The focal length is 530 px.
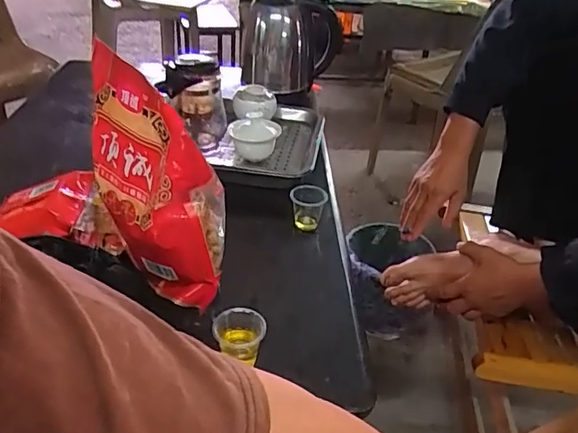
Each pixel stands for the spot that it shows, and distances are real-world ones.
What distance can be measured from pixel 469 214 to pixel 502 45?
1.314 ft

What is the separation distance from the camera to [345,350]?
56.7cm

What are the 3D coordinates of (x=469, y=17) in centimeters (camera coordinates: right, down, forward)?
(57.6, -63.4, 169.1)

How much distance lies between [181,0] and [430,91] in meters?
1.256

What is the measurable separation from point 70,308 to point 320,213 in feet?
1.854

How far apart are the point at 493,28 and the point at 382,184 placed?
102.2 centimetres

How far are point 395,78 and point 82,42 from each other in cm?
156.2

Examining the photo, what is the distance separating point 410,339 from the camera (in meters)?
1.273

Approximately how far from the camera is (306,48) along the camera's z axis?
108.6 centimetres

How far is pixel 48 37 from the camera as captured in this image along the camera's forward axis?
240.9 centimetres

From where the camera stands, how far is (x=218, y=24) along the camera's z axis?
2.117 meters

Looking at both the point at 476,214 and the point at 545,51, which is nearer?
the point at 545,51

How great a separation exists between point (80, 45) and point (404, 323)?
1.968 metres

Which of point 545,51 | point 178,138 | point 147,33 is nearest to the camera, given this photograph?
point 178,138

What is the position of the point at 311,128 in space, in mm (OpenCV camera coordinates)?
(40, -158, 949)

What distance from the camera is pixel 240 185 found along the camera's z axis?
0.821 metres

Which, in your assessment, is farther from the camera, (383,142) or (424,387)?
(383,142)

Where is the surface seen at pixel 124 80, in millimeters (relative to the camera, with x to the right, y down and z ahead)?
(-150, -123, 486)

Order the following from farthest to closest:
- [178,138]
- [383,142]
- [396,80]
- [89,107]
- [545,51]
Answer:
[383,142] → [396,80] → [89,107] → [545,51] → [178,138]

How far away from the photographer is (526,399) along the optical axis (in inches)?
43.13

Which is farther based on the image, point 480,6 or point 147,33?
point 147,33

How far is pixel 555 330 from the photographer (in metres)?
0.928

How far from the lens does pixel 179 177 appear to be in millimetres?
476
